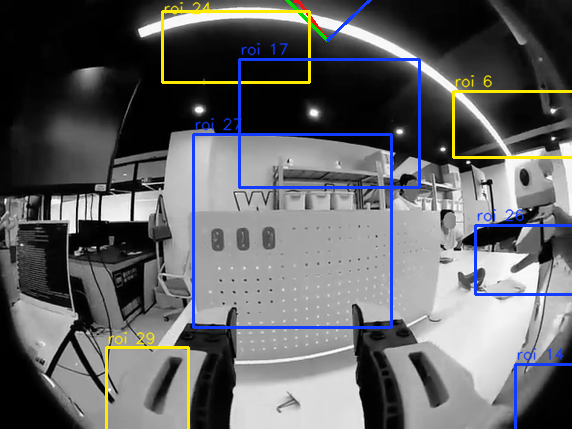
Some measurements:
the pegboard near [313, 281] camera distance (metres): 0.39
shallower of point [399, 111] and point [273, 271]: point [273, 271]
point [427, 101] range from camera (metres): 2.02
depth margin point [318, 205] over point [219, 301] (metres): 2.02
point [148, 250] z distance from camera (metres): 2.04
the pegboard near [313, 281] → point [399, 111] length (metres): 3.31
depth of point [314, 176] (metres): 2.70
